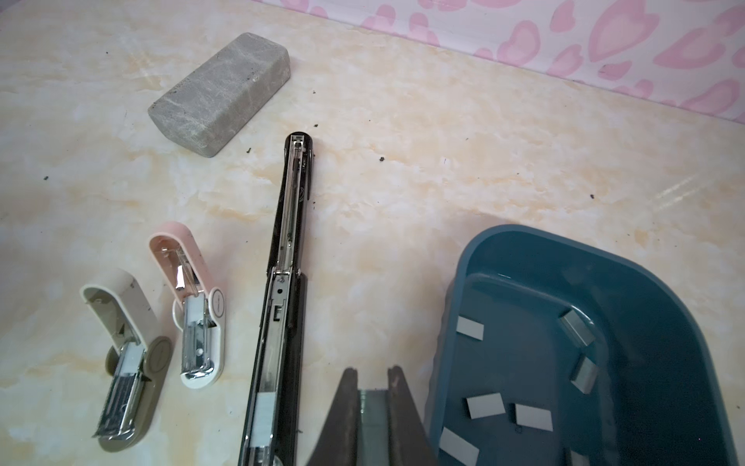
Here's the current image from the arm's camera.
1. Judging by the photo, is the small pink stapler at (193, 282) more to the left or more to the right than the blue tray at (524, 238)?
A) left B) right
A
2. Is the straight-line separation between the long black stapler at (282, 298) and the gripper's fingertips more than 8 cm?
A) Yes B) No
A
